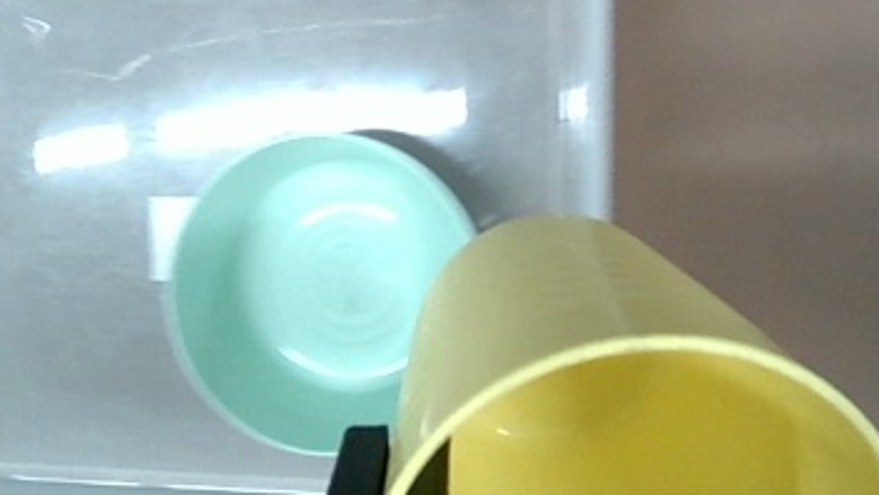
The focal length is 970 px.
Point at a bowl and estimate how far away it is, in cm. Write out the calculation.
Pixel: (319, 294)
Edges: (239, 428), (369, 137)
Size in pixels = √((369 - 239)² + (428 - 137)²) = 319 px
True size ≈ 12.0 cm
Distance from the camera = focal length · true size / size in pixels = 970 · 12.0 / 319 = 36.5 cm
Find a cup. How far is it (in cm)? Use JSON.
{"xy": [658, 458], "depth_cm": 20.5}
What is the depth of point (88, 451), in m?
0.41
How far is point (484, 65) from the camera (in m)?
0.39
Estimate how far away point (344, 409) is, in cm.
39.0
